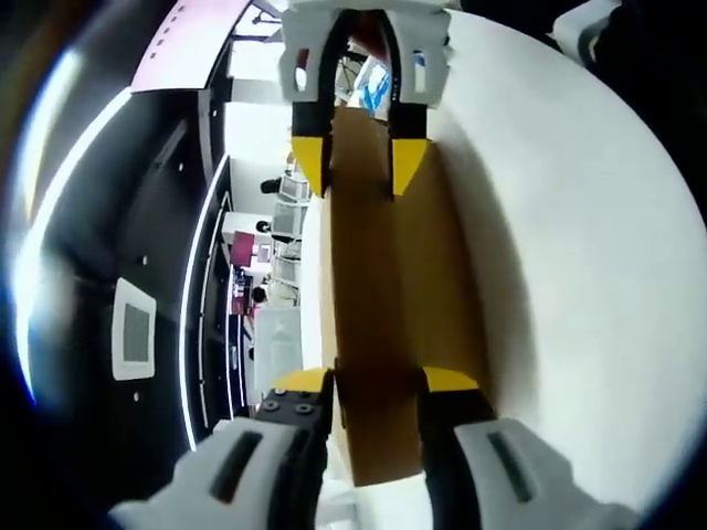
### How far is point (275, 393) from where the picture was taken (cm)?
Point (275, 393) sits about 8.4 cm away.

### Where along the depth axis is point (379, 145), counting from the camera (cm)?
It's 16.9 cm away.

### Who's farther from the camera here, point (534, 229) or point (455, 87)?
Point (455, 87) lies farther out.

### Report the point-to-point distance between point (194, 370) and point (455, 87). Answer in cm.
Looks like 534.5 cm.

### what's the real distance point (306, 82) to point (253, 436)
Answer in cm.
The distance is about 16.9 cm.

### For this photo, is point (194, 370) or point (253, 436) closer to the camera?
Point (253, 436) is closer.

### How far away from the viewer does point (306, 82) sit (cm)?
I'd estimate 10.0 cm.

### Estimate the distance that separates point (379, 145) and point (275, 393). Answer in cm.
roughly 18.1 cm

